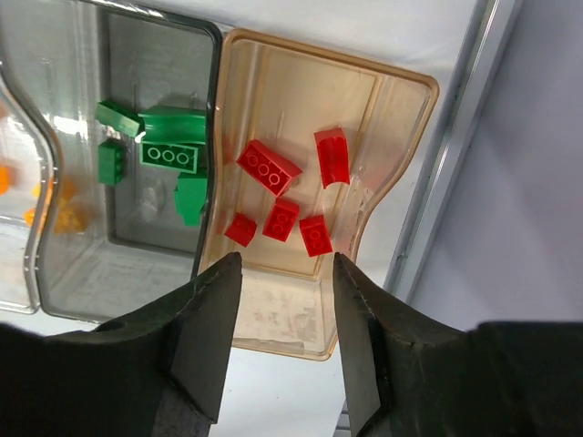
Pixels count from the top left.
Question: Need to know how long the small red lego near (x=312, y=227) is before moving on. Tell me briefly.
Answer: Looks like 25 mm.

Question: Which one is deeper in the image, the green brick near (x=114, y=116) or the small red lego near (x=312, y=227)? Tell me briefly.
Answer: the small red lego

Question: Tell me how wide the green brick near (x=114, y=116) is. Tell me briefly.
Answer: About 12 mm across.

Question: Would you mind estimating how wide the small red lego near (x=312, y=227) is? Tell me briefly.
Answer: Roughly 16 mm.

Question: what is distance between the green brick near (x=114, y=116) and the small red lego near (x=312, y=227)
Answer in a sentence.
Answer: That's roughly 129 mm.

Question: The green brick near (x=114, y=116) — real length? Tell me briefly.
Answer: Around 26 mm, longest side.

